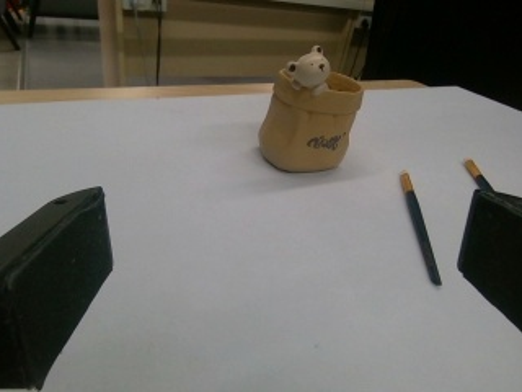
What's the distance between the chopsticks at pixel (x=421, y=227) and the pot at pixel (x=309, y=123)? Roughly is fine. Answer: 12 cm
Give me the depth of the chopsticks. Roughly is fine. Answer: 27 cm
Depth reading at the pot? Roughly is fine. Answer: 29 cm
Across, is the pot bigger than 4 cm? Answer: yes
